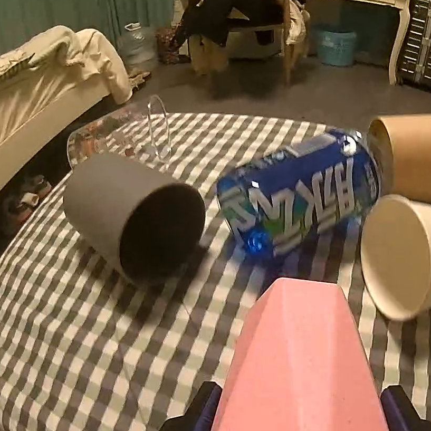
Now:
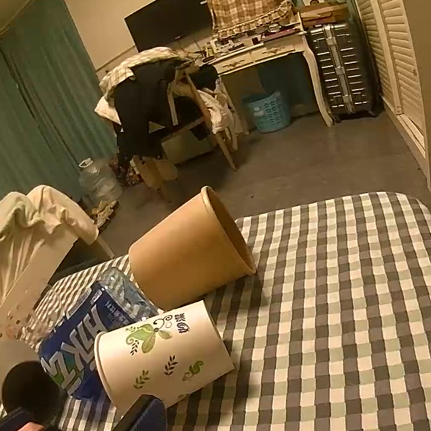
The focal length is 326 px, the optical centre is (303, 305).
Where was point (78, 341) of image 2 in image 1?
[319, 189]
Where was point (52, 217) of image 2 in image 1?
[92, 63]
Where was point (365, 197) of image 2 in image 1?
out of view
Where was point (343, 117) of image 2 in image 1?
[406, 83]
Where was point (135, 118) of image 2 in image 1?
[215, 0]
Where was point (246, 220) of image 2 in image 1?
hidden
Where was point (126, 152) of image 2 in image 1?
[188, 28]
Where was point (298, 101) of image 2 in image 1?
[365, 49]
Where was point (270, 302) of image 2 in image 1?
out of view
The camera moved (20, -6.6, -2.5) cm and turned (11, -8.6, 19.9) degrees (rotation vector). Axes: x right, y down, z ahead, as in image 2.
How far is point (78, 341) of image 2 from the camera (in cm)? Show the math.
In image 1: (319, 189)
Lens distortion: too large to triangulate
Depth ≈ 21.5 cm
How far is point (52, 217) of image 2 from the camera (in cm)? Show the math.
In image 1: (92, 63)
Lens distortion: too large to triangulate
Depth ≈ 115.6 cm
